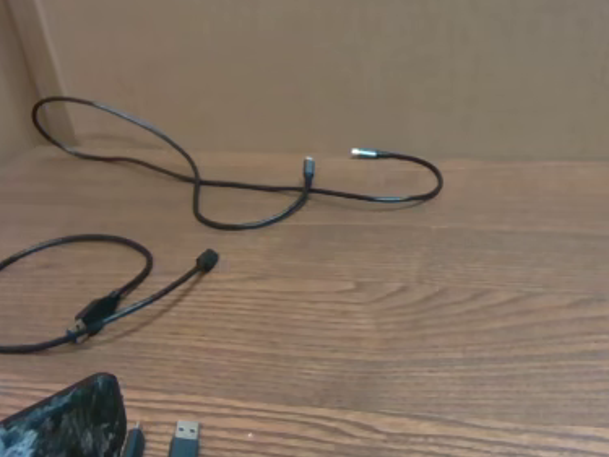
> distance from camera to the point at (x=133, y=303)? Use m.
0.420
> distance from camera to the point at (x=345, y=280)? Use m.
0.414
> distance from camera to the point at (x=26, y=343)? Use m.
0.394
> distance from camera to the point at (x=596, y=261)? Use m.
0.395
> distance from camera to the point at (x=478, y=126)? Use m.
0.575
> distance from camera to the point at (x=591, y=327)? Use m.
0.332
